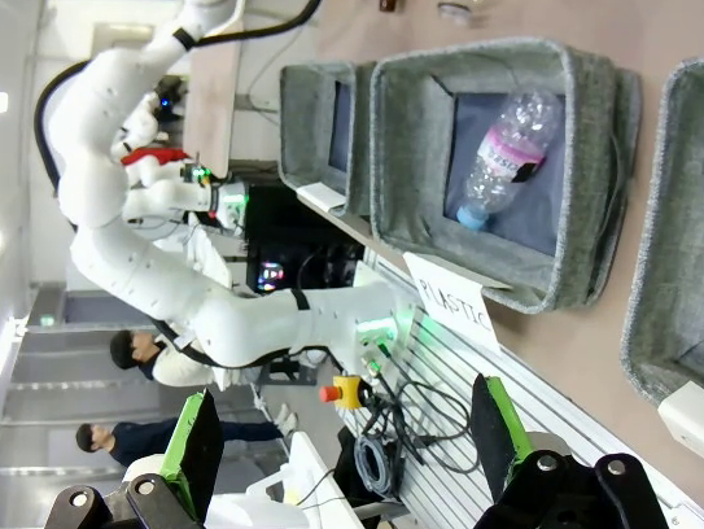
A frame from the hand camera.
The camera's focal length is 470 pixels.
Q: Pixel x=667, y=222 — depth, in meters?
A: 0.272 meters.
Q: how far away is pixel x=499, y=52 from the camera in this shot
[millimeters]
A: 374 millimeters.
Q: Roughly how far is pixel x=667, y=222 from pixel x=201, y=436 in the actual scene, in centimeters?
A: 30.8 centimeters.
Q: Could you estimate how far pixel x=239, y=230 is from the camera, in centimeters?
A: 193.2 centimeters.
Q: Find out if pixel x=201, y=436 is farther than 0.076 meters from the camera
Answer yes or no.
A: Yes.
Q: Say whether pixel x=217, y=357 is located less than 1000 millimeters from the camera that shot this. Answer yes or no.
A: Yes.
